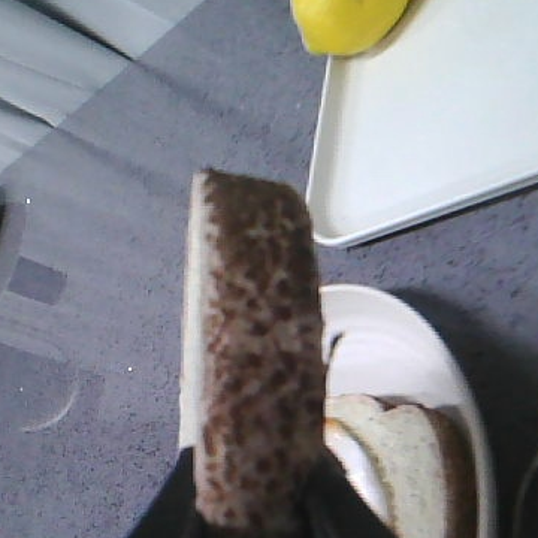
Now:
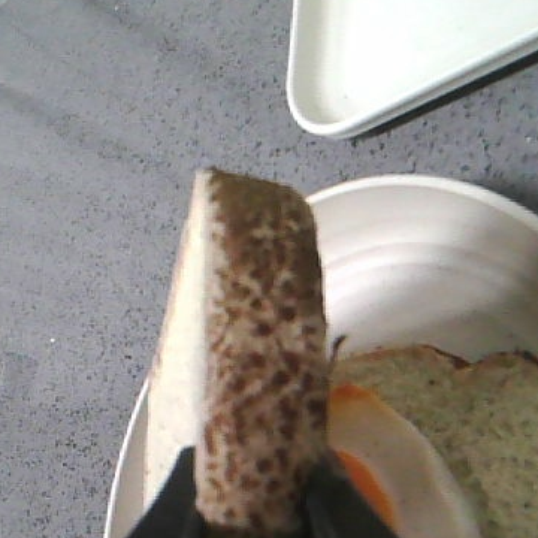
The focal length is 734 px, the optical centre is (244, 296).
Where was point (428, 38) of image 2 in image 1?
[399, 185]
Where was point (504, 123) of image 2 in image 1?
[435, 252]
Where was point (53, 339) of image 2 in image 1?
[128, 362]
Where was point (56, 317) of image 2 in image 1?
[133, 352]
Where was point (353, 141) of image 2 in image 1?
[347, 249]
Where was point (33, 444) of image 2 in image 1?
[111, 447]
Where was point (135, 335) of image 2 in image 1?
hidden
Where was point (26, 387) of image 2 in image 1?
[107, 404]
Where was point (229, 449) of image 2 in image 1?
moved
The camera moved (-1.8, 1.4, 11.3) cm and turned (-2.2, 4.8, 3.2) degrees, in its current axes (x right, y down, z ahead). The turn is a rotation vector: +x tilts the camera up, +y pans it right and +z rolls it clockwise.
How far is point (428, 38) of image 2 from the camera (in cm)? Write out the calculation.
Match in image 1: (399, 185)
Lens distortion: small
Corrected for the turn = (399, 185) rotated by (2.2, -4.8, -3.2) degrees = (329, 151)
Shift in y = 151 - 38 = 113 px
Pixels from centre = 151 - 296 = -145 px
Depth = (focal length × move down - pixels from centre × move ahead) / shift = (734 × 1.4 - (-145) × 11.3) / 113 = (1027.6 - (-1638.5)) / 113 = 2666.1 / 113 = 23.6 cm
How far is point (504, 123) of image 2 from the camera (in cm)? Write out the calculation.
Match in image 1: (435, 252)
Lens distortion: small
Corrected for the turn = (435, 252) rotated by (2.2, -4.8, -3.2) degrees = (368, 216)
Shift in x = 368 - 504 = -136 px
Pixels from centre = 368 - 244 = 124 px
Depth = (focal length × move right - pixels from centre × move ahead) / shift = (734 × (-1.8) - 124 × 11.3) / (-136) = (-1321.2 - 1401.2) / (-136) = -2722.4 / (-136) = 20.0 cm
